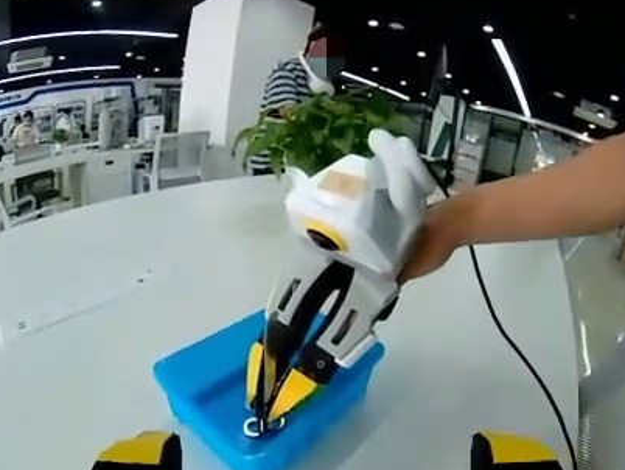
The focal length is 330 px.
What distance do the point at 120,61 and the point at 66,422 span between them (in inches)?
244.23

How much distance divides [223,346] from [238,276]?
8.70 inches

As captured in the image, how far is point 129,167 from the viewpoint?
7.457 feet

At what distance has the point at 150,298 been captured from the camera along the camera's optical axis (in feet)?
1.33

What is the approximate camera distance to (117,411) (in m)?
0.22

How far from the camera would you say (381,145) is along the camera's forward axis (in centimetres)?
17.9

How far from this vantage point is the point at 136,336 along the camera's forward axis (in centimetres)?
32.5

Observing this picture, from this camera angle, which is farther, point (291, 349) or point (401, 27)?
point (401, 27)

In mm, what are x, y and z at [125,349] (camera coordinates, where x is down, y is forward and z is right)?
(117, 303, -208)

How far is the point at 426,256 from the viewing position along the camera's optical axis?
0.758ft

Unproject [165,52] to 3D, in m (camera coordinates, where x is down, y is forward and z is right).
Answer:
(-3.196, 4.558, -2.455)

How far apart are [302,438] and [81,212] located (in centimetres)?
90.1

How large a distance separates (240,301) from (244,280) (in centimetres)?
5.9

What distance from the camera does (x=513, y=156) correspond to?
5.25 m

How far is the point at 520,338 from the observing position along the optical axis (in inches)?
15.41

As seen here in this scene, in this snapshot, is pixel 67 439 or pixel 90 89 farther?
pixel 90 89

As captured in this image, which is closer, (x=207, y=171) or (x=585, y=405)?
(x=585, y=405)

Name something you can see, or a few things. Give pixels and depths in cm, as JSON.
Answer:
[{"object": "container", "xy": [199, 389], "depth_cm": 25.6}]
